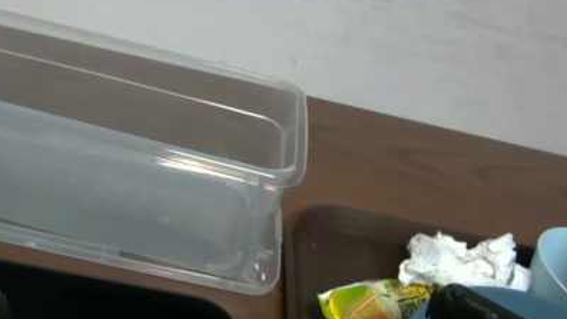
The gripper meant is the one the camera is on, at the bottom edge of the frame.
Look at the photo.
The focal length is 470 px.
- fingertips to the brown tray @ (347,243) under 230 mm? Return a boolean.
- False
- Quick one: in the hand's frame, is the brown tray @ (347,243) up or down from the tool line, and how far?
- 163 mm down
